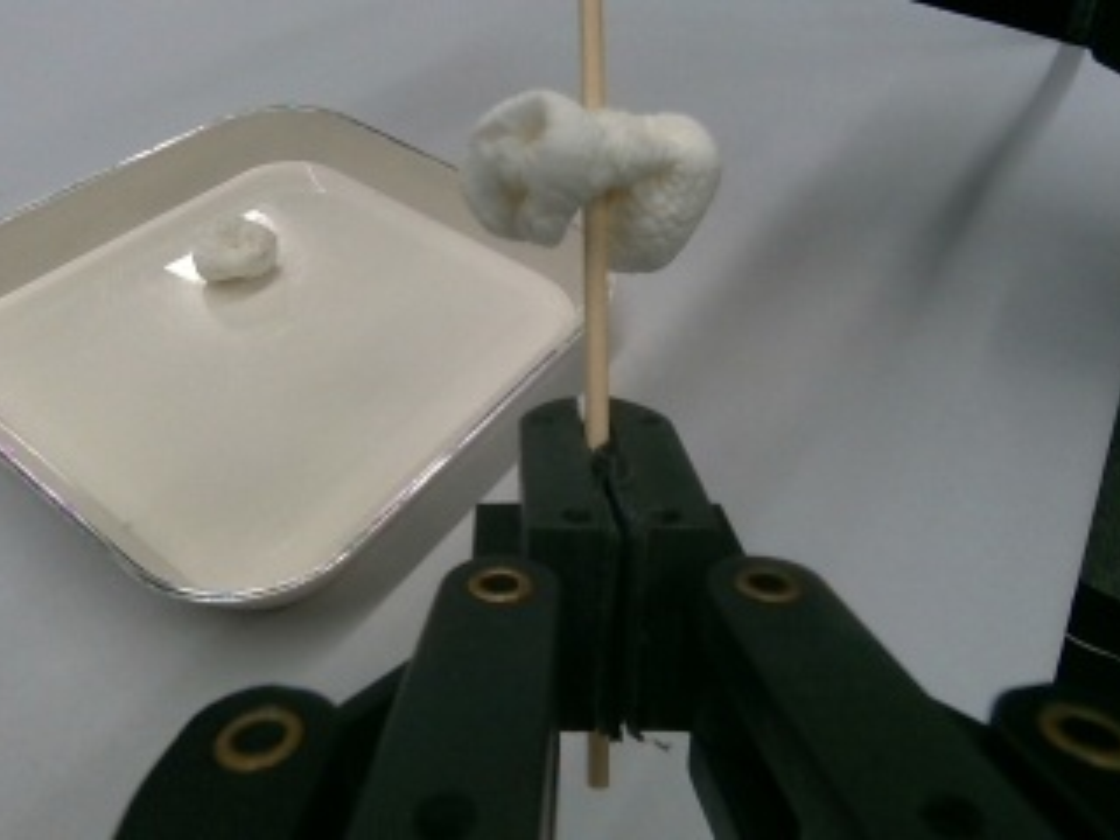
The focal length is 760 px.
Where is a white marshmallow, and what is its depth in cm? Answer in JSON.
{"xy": [236, 253], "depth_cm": 21.3}
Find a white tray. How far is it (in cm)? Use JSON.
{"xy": [246, 418], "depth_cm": 19.0}
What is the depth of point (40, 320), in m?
0.208
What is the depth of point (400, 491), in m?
0.161
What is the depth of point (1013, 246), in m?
0.266
